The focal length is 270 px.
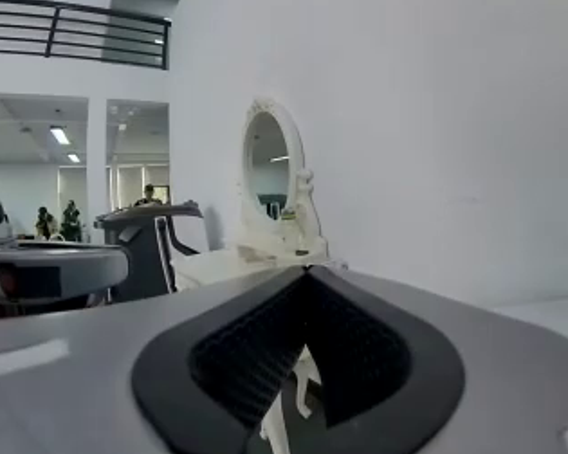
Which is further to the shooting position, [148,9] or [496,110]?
[148,9]

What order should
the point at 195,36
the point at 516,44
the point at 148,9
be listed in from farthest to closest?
the point at 148,9 > the point at 195,36 > the point at 516,44

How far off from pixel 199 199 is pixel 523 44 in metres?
2.330

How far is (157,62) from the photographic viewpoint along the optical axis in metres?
3.024

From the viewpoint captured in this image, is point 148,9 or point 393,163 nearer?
point 393,163

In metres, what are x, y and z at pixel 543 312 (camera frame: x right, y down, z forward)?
(0.556, 0.235, 0.468)

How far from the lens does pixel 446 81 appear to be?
1.916 ft

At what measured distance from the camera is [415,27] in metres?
0.595

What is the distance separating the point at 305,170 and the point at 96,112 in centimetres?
286.3

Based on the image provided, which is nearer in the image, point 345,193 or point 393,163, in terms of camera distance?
point 393,163

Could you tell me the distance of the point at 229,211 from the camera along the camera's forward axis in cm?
181.6

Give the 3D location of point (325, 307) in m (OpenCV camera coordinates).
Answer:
(0.016, 0.032, 0.110)

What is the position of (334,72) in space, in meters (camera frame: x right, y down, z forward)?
(0.186, -0.574, 0.894)

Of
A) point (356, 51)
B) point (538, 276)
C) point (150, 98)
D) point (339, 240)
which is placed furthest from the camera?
point (150, 98)

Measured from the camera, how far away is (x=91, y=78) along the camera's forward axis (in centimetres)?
249.8

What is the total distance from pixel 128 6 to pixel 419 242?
17.308 feet

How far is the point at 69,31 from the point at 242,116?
3.042 meters

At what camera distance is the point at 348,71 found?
83.8 centimetres

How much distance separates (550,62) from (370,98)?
546mm

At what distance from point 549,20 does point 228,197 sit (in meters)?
1.806

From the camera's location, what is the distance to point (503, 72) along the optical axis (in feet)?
1.502

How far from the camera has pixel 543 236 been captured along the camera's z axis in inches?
19.55

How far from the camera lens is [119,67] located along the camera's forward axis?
104.34 inches
